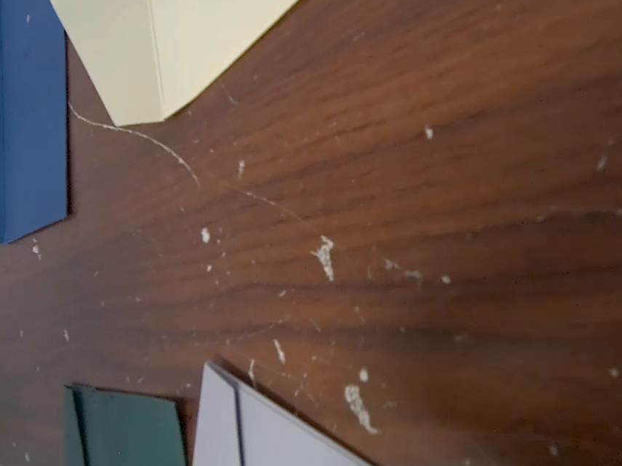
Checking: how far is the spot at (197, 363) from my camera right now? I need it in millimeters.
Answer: 181 millimeters
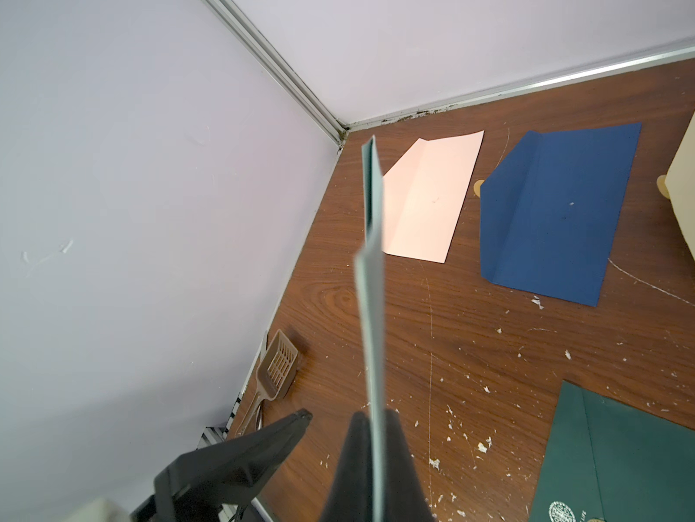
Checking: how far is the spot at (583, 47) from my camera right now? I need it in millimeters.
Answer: 396 millimeters
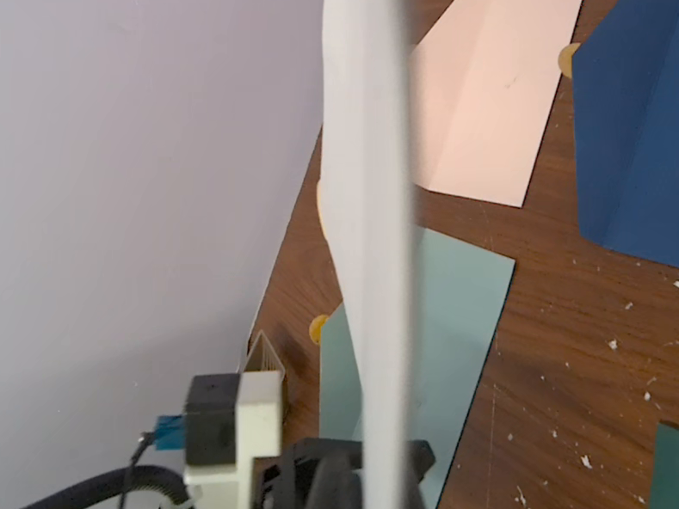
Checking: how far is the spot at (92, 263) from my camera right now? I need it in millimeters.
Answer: 693 millimeters
